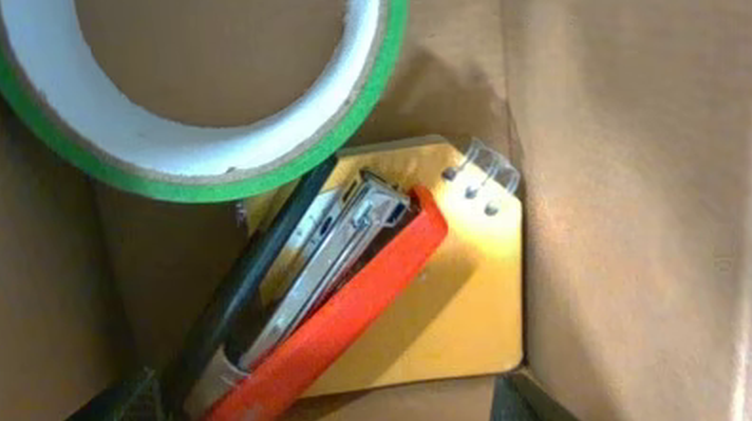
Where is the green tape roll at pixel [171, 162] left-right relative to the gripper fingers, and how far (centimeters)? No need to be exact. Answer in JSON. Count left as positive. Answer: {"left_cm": 4}
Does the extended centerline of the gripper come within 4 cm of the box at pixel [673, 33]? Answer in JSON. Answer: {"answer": false}
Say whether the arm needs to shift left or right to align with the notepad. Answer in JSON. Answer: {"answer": "right"}
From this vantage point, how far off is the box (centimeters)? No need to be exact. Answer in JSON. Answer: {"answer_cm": 11}
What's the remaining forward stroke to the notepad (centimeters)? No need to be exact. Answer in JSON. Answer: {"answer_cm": 8}
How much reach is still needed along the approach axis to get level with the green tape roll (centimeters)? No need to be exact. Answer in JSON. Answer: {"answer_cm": 6}
